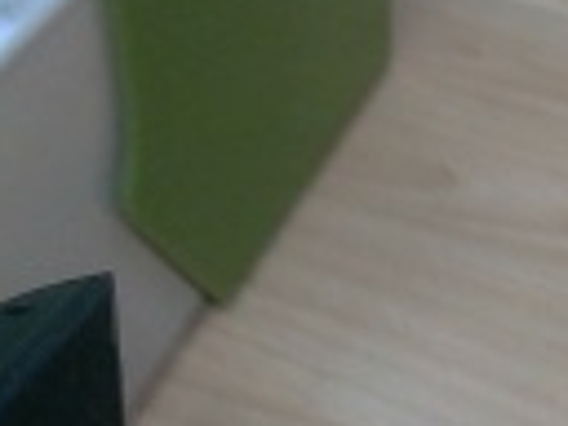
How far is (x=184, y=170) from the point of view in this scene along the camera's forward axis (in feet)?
0.723

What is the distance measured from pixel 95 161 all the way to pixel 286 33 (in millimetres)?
75

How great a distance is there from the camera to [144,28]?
0.188m

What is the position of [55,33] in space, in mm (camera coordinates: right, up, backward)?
(-37, 30, -169)

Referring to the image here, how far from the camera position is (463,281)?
10.48 inches

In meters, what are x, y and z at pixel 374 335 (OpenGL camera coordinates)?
(0.025, -0.033, -0.256)

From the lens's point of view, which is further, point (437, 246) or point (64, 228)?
point (437, 246)

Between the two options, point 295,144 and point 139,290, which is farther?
point 295,144

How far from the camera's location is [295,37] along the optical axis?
254mm

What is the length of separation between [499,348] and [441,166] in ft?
0.236

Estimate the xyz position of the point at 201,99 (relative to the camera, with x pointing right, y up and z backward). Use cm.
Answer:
(-1.7, 2.4, -21.7)

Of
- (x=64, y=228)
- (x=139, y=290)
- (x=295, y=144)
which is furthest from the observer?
(x=295, y=144)

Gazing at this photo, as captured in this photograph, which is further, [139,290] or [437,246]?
[437,246]

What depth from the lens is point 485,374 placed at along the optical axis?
0.244 m

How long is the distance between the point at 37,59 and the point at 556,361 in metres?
0.151

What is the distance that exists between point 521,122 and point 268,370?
0.125 metres

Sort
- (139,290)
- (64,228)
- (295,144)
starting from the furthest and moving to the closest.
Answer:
(295,144)
(139,290)
(64,228)

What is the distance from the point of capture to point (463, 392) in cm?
24.1

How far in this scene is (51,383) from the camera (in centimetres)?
8.2

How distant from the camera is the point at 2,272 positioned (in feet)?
0.572

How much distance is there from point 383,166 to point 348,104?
0.89 inches

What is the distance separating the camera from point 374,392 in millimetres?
243
